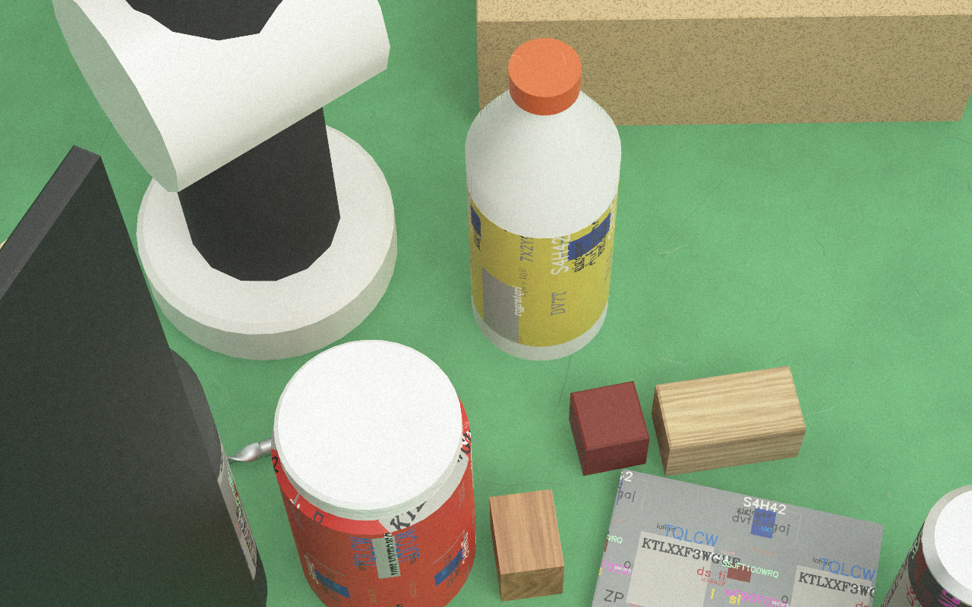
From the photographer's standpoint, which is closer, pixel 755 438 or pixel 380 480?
pixel 380 480

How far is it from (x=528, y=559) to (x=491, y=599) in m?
0.039

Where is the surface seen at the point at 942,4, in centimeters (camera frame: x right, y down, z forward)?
(22.3, -14.6, 88.6)

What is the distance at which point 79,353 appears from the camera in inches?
19.49

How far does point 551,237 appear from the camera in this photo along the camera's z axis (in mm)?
796

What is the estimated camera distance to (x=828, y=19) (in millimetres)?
887

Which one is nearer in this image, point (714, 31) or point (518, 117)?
point (518, 117)

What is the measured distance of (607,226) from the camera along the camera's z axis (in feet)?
2.686

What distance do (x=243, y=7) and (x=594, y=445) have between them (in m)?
0.266

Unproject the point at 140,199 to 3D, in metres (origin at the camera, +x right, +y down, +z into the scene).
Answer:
(-0.181, -0.054, 0.947)

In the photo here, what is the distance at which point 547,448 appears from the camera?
0.874 meters

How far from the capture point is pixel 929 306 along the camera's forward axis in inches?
35.80

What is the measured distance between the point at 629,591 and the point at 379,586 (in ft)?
0.400

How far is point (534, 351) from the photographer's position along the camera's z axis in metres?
0.889

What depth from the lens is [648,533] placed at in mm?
840

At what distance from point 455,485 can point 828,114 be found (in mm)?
341
